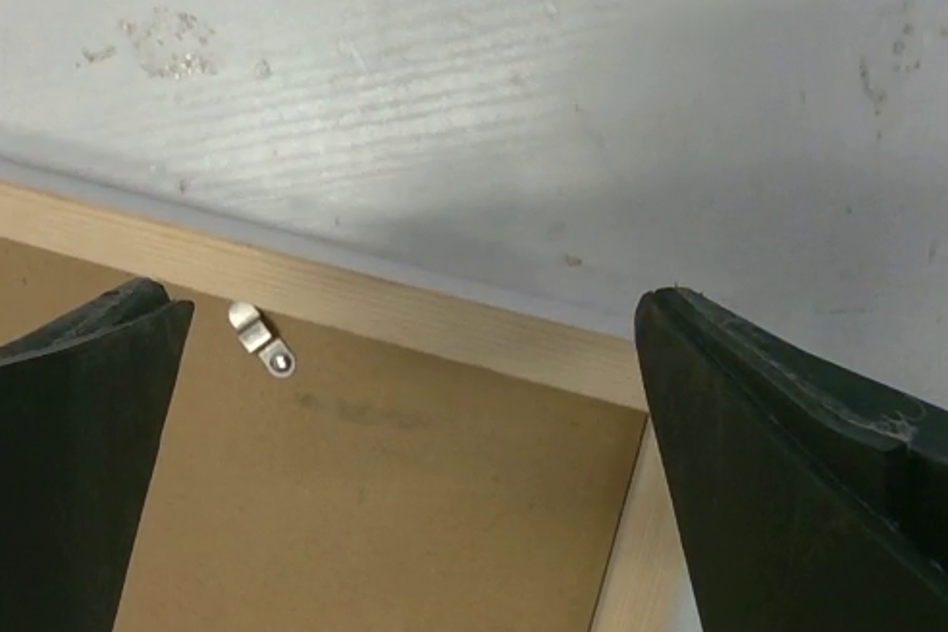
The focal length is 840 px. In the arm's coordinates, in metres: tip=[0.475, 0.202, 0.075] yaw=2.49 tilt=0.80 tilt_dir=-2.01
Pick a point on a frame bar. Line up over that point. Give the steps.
Frame bar: pixel (382, 289)
Spot straight below the gripper: (459, 246)
Offset right in the picture ≈ -0.015 m
Offset up in the picture ≈ -0.008 m
Picture right, in the arm's axes = (cos(yaw), sin(yaw)) = (cos(2.49), sin(2.49)) = (-0.795, 0.606)
Picture up, in the arm's axes = (-sin(yaw), cos(yaw)) = (-0.606, -0.795)
Move = offset right * picture right + offset up * picture up = -0.015 * (-0.795, 0.606) + (-0.008) * (-0.606, -0.795) = (0.017, -0.003) m
Target = tip + move = (0.475, 0.202) + (0.017, -0.003) = (0.492, 0.199) m
Length of the move = sqrt(0.017^2 + (-0.003)^2) = 0.017 m
Lined up before moving (within 0.02 m)? 0.017 < 0.02, so yes
